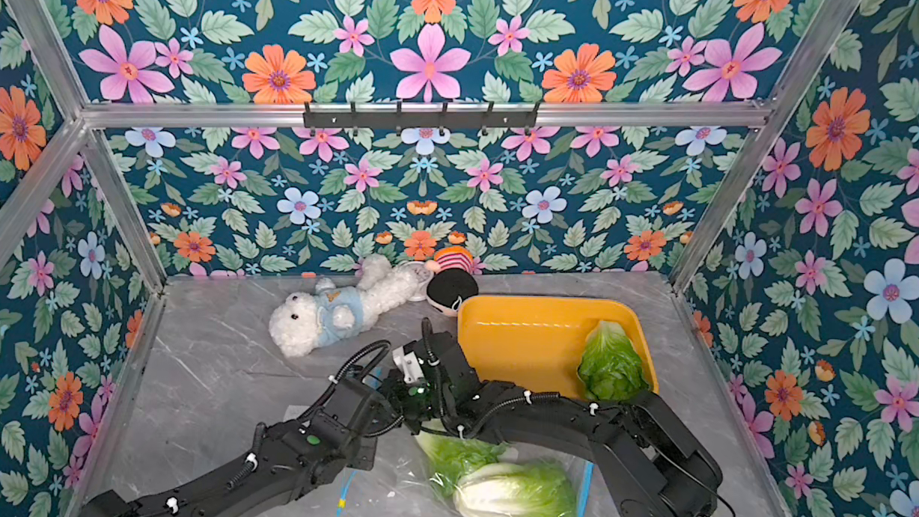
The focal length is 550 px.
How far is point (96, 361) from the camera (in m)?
1.048
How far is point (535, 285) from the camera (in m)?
1.224
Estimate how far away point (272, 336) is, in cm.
105.6
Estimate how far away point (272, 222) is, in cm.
115.8
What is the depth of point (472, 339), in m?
1.104
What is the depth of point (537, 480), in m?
0.827
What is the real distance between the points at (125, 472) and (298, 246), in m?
0.558
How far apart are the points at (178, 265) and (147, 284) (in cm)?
8.4
